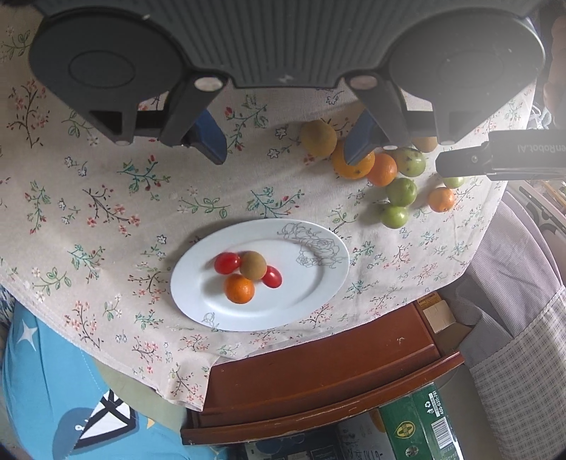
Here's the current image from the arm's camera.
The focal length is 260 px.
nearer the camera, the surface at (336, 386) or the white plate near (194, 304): white plate near (194, 304)
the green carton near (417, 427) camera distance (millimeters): 276
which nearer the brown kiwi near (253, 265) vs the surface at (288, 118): surface at (288, 118)
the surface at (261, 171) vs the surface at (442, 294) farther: surface at (442, 294)
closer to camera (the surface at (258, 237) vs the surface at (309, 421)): surface at (258, 237)
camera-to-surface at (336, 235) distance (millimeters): 284
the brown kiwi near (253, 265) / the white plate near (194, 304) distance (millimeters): 102
